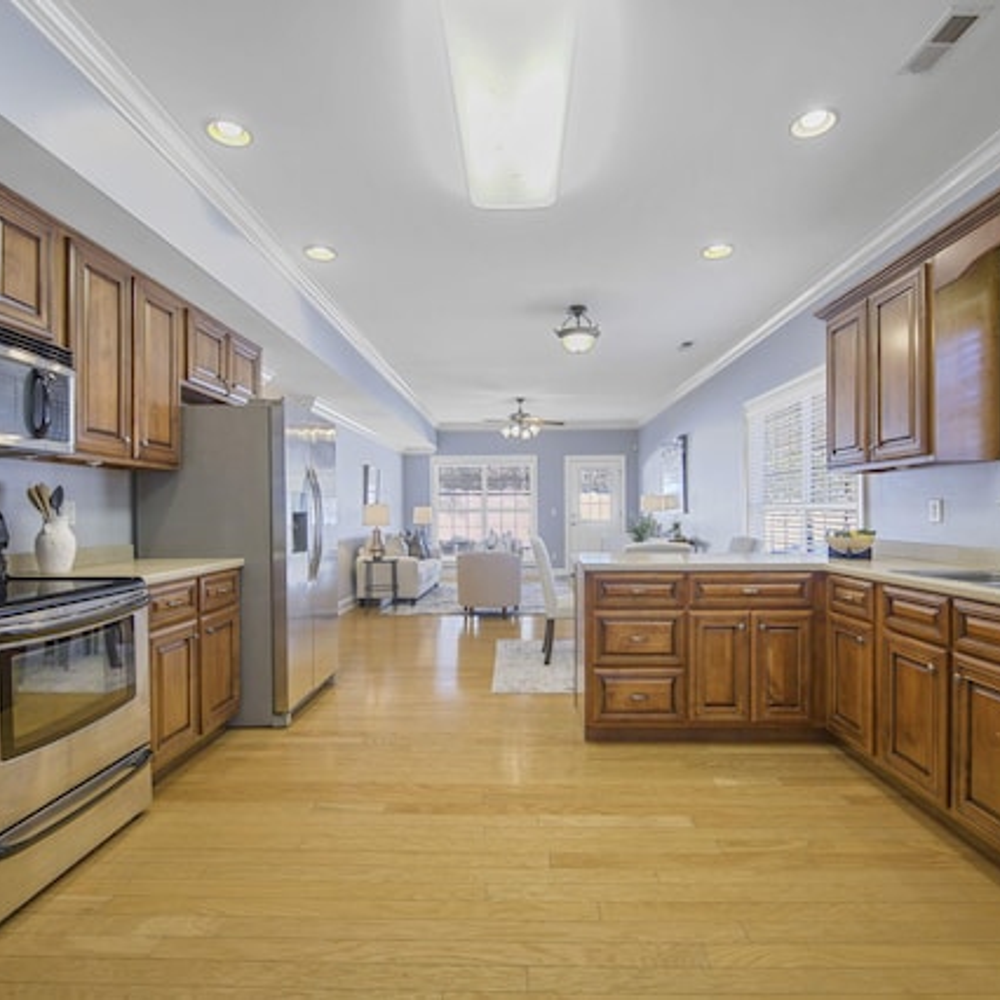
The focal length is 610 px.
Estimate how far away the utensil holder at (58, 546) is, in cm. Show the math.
Edge pixels: (55, 517), (55, 575)
Physical size ~ 24.1 cm
Size in the image = 575 - 517 = 58 px
Depth = focal length * physical size / size in the image = 610 * 24.1 / 58 = 253.5 cm
